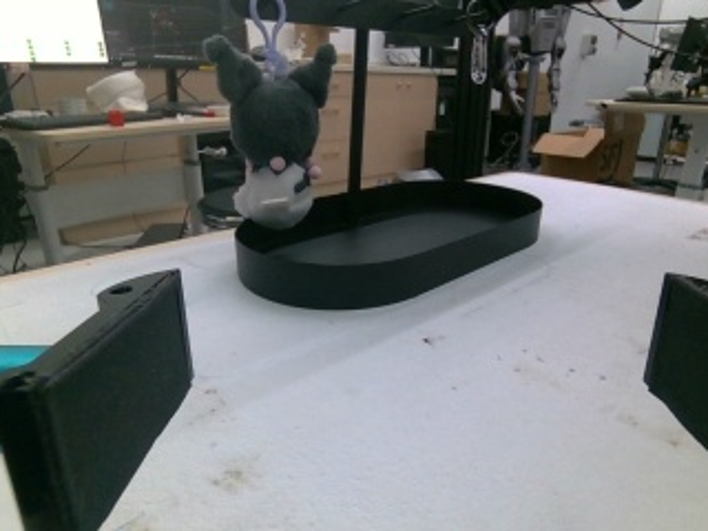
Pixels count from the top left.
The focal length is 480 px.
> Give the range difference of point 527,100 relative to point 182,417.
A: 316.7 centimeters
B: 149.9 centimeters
A
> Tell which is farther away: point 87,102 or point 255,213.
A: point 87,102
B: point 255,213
A
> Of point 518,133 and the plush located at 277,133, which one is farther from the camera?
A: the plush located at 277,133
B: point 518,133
B
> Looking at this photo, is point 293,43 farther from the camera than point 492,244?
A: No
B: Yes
B
